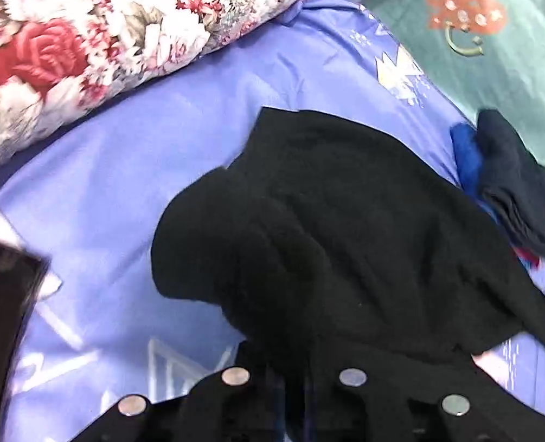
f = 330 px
[request] Which one is deeper in the image, point (166, 108) or point (49, 235)?
[reply] I'd go with point (166, 108).
[request] When you look at this photo, can you tell me which of the two, point (466, 112) or point (30, 74), is positioned farther away from the camera that took it?
[reply] The farther one is point (466, 112).
[request] How far does the camera sit from point (132, 182)?
[reply] It's roughly 10 in from the lens.
[request] Under 10 in from the camera, point (106, 407)? Yes or no?
[reply] Yes.
[request] What is the direct line distance between point (166, 108) and point (132, 182)?
[reply] They're about 4 in apart.
[request] Distance of point (83, 112) from the lens?
[reply] 10 in.
[request] In the actual world, point (49, 235) is how far from point (83, 112)?
[reply] Roughly 4 in.
